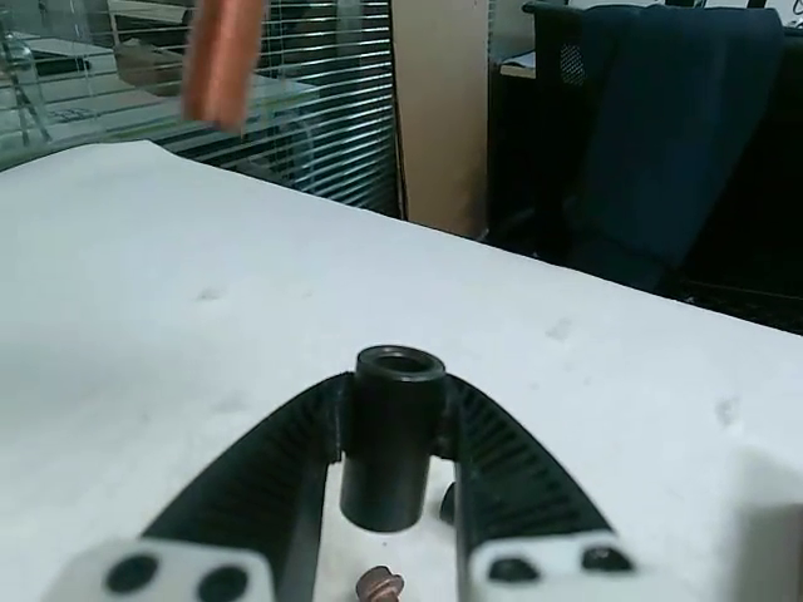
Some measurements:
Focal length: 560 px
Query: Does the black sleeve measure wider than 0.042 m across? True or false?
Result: False
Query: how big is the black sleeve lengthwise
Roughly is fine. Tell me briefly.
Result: Probably 0.04 m.
